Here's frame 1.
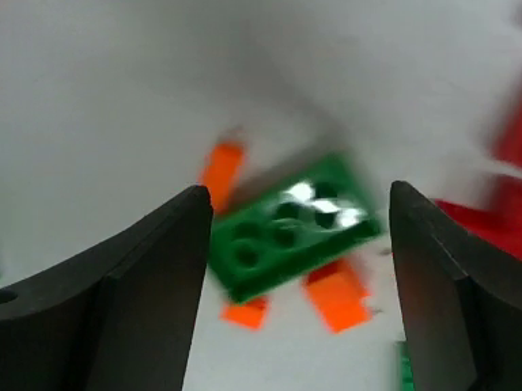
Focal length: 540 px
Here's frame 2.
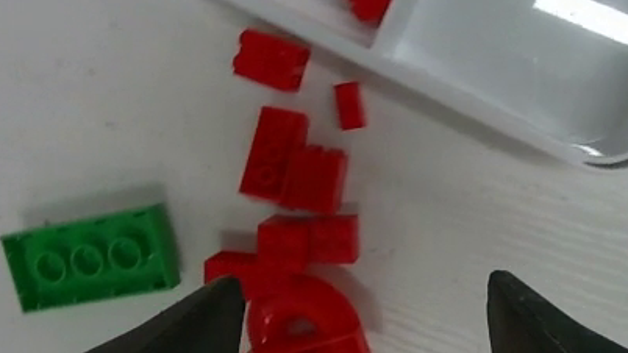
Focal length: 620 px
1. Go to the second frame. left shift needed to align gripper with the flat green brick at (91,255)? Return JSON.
{"answer": true}
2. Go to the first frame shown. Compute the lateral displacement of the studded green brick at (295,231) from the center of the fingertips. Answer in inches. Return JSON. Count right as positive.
{"right_in": -0.1}
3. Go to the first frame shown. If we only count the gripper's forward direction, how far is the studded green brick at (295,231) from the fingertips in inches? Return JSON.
{"answer_in": 0.4}
